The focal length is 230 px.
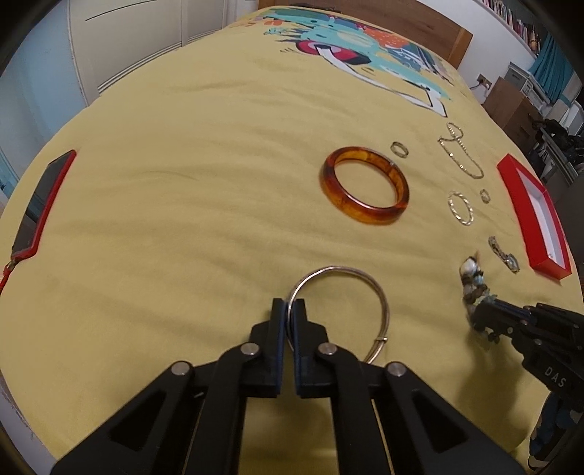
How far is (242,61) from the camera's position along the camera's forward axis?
292mm

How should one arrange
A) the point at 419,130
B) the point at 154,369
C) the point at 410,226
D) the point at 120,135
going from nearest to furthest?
the point at 154,369 < the point at 410,226 < the point at 120,135 < the point at 419,130

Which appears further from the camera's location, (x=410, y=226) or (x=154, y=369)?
(x=410, y=226)

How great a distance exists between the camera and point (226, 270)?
0.428 feet

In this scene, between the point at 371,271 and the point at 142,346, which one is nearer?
the point at 142,346

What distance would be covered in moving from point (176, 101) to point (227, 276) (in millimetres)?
247

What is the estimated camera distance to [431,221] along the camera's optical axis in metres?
0.17

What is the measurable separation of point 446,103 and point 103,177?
2.088 ft

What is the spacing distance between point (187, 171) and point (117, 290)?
106 mm

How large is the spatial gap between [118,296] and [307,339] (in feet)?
0.40

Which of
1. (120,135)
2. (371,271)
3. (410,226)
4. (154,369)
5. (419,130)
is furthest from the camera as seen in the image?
(419,130)

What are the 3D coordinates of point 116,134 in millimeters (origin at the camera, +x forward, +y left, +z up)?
(187, 212, 137)

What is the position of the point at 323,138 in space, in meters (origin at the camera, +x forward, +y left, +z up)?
(0.192, -0.033, 0.101)

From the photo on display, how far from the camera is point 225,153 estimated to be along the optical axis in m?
0.17

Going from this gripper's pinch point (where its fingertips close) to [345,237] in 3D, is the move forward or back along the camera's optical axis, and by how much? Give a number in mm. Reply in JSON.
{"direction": "forward", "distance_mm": 20}

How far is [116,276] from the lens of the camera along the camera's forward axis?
0.386ft

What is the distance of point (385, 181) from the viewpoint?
0.587 ft

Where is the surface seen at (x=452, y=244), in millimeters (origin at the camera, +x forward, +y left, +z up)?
(163, -148, 2)

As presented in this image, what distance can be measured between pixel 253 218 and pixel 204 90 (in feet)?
0.74

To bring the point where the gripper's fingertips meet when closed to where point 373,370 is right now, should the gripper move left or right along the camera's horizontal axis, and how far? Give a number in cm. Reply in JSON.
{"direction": "right", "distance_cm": 3.2}

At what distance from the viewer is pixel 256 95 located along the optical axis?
224mm

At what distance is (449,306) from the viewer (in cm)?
13.7

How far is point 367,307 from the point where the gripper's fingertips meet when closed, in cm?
5.0

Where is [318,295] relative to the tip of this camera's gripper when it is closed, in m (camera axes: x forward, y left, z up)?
(0.001, -0.018, 0.005)

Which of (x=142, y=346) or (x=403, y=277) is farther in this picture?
(x=403, y=277)

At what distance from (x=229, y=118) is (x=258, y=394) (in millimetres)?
230

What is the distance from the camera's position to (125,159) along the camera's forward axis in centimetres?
16.6
